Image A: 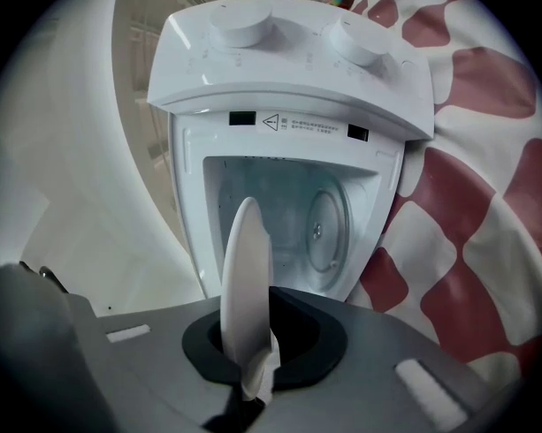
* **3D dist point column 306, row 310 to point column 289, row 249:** 38.0 cm
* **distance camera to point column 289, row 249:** 44.1 cm
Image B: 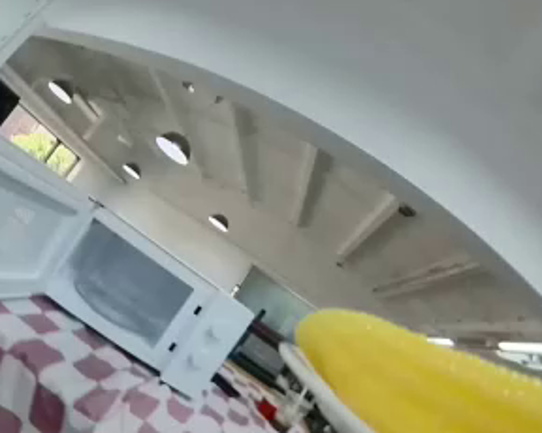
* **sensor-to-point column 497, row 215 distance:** 155.7 cm
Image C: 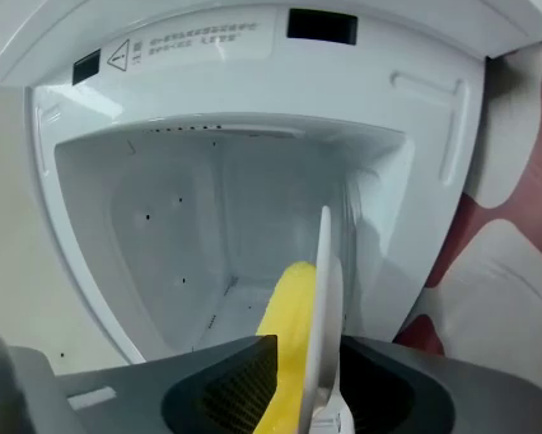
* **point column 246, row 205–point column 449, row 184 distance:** 31.1 cm
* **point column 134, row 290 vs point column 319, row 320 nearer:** point column 319, row 320
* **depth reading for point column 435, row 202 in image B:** 159.1 cm
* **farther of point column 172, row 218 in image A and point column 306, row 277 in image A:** point column 172, row 218 in image A
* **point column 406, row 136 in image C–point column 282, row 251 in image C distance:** 33.8 cm
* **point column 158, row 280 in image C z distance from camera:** 18.8 cm
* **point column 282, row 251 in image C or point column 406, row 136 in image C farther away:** point column 282, row 251 in image C
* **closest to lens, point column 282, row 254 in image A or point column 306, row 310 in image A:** point column 306, row 310 in image A
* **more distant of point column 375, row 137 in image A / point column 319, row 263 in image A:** point column 319, row 263 in image A
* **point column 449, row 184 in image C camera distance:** 5.9 cm
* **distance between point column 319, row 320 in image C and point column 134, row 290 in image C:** 16.4 cm
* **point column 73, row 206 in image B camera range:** 48.8 cm
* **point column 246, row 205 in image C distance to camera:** 34.7 cm
